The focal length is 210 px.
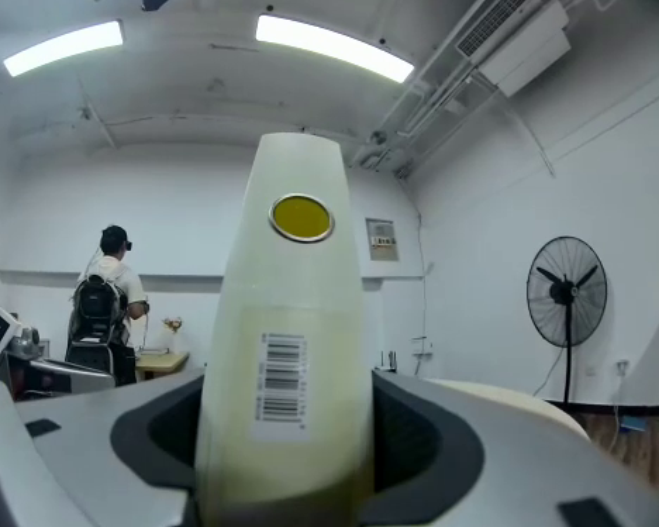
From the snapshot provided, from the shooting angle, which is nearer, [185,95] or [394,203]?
[185,95]

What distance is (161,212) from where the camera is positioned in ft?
5.585

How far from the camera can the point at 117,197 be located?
5.022ft

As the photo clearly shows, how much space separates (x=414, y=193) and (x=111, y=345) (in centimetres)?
363.8

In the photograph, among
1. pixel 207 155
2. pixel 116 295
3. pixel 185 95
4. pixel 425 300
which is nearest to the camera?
pixel 116 295

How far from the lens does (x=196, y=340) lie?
1.674m

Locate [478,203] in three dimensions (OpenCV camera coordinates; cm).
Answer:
(164.6, -64.4, 213.0)

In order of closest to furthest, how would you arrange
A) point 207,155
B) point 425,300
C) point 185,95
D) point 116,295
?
point 116,295 < point 185,95 < point 207,155 < point 425,300

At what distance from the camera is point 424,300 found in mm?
2733

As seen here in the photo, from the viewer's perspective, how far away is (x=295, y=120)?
7.041 feet

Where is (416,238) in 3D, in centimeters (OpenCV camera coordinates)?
(119.2, -33.4, 288.4)

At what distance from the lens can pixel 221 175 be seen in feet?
6.647

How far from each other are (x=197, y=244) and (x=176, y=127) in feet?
4.530

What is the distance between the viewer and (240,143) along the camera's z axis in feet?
7.100

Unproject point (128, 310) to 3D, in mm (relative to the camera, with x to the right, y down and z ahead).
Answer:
(-1238, 303, 952)

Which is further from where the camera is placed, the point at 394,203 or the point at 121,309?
the point at 394,203

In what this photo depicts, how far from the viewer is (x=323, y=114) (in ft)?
6.991

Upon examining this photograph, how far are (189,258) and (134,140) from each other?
170.3 cm

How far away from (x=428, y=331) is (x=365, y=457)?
117.86 inches

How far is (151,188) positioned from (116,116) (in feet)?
3.434

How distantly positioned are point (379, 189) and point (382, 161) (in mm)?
386

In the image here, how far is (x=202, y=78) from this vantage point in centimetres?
140.9
